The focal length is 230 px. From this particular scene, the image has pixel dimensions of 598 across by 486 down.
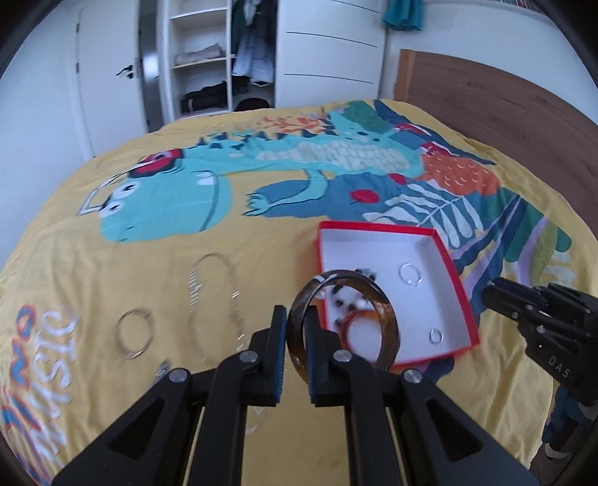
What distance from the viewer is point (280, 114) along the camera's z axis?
36.02 inches

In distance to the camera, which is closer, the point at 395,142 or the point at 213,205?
the point at 213,205

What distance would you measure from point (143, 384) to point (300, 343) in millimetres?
232

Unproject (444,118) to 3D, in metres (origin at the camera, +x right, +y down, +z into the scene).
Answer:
(0.753, -0.678, 0.835)

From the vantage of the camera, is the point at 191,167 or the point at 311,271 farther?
the point at 191,167

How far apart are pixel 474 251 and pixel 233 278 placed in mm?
428

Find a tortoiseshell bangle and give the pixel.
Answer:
(387, 329)

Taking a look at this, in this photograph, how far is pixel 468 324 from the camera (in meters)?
0.23

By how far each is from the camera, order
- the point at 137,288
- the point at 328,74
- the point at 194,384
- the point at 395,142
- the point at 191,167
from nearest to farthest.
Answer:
1. the point at 194,384
2. the point at 137,288
3. the point at 191,167
4. the point at 395,142
5. the point at 328,74

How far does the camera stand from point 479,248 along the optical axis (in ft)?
1.13

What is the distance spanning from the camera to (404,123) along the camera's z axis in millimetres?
718

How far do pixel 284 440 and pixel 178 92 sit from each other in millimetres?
1701

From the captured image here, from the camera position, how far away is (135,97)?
1.03m

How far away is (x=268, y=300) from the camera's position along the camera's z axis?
283 millimetres

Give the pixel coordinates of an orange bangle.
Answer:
[361, 322]

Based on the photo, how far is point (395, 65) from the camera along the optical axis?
1.05 metres

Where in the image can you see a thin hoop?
(135, 333)

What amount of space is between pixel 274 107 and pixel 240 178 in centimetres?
106.1

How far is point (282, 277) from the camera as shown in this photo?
1.004 ft

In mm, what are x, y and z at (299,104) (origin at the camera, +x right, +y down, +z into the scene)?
(20, -936, 1243)
